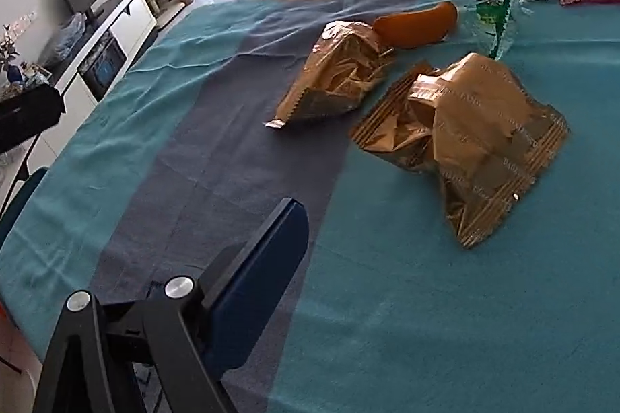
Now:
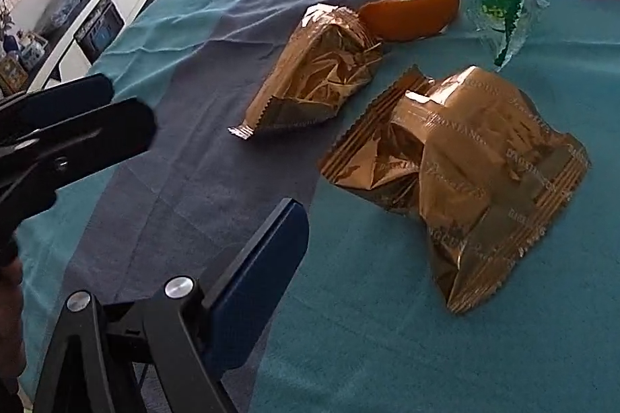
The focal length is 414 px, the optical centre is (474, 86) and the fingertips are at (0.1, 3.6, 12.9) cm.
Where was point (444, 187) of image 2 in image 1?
[452, 138]
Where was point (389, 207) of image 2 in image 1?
[407, 167]
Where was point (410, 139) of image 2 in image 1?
[424, 108]
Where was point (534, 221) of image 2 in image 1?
[525, 171]
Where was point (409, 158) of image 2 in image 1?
[423, 124]
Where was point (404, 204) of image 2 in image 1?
[420, 161]
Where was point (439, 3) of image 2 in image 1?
[440, 16]
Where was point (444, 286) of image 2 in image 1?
[455, 221]
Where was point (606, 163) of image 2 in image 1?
[583, 129]
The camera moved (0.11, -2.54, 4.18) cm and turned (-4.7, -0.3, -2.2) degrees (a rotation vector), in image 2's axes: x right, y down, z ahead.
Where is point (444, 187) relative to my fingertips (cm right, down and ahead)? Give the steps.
Same point in image 1: (452, 138)
Lens distortion: small
With the camera's turn undone = (452, 138) rotated by (4.7, 0.3, 2.2) degrees = (453, 103)
Shift in y = 103 - 187 = -84 px
Pixels from centre = 103 - 86 = 17 px
Depth = (focal length * move down - pixels from centre * move ahead) / shift = (414 * (-2.54) - 17 * 4.18) / (-84) = (-1051.56 - 71.06) / (-84) = -1122.62 / (-84) = 13.4 cm
Right of the camera = (x - centre x) * depth / focal length = (444 - 474) * 13.4 / 414 = -1.0 cm
Down from the camera = (y - centre y) * depth / focal length = (187 - 86) * 13.4 / 414 = 3.3 cm
From the fingertips = (right, down, depth) - fingertips = (-1.0, 3.3, 13.4) - (0.1, 3.6, 12.9) = (-1.1, -0.3, 0.5) cm
If I closed now, would that point be between the fingertips? yes
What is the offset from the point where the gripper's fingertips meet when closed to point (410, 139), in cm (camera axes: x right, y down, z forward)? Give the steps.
Same point in image 1: (424, 108)
Lens distortion: small
With the camera's turn undone = (424, 108) rotated by (4.7, 0.3, 2.2) degrees = (426, 72)
Shift in y = 72 - 139 = -67 px
Pixels from centre = 72 - 86 = -14 px
Depth = (focal length * move down - pixels from centre * move ahead) / shift = (414 * (-2.54) - (-14) * 4.18) / (-67) = (-1051.56 - (-58.52)) / (-67) = -993.04 / (-67) = 14.8 cm
Right of the camera = (x - centre x) * depth / focal length = (410 - 474) * 14.8 / 414 = -2.3 cm
Down from the camera = (y - centre y) * depth / focal length = (139 - 86) * 14.8 / 414 = 1.9 cm
From the fingertips = (right, down, depth) - fingertips = (-2.3, 1.9, 14.8) - (0.1, 3.6, 12.9) = (-2.4, -1.7, 1.9) cm
If I closed now, would that point be between the fingertips? no
